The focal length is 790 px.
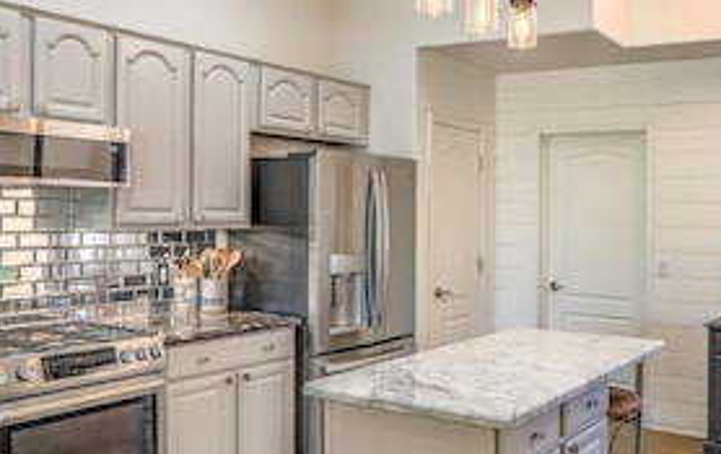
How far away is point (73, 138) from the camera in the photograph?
11.2 feet

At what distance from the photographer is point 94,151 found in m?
3.48

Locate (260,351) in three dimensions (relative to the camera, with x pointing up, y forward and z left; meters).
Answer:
(-0.60, 3.91, 0.46)

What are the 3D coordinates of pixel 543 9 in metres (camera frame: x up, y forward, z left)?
(1.18, 4.16, -0.99)

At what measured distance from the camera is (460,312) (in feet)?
17.2

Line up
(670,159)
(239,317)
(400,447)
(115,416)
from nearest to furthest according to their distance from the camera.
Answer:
(400,447) < (115,416) < (239,317) < (670,159)

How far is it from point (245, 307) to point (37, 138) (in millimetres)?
1464

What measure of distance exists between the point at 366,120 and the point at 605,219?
1755mm

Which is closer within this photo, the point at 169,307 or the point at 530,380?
the point at 530,380

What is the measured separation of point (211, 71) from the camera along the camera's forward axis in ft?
13.4

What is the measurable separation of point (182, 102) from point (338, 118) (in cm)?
107

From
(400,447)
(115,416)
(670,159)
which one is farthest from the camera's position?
(670,159)

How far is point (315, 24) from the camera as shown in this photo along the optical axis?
4.90 metres

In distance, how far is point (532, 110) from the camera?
5.40 m

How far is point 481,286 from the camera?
545 cm

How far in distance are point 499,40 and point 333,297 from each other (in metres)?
1.68

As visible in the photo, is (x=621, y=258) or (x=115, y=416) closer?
(x=115, y=416)

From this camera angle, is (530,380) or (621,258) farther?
(621,258)

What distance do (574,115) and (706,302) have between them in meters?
1.50

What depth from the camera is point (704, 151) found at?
15.5 feet

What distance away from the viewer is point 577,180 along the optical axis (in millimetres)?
5337

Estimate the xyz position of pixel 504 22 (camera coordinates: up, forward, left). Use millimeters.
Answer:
(1116, 4224, -791)

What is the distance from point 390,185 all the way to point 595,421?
2.02 m
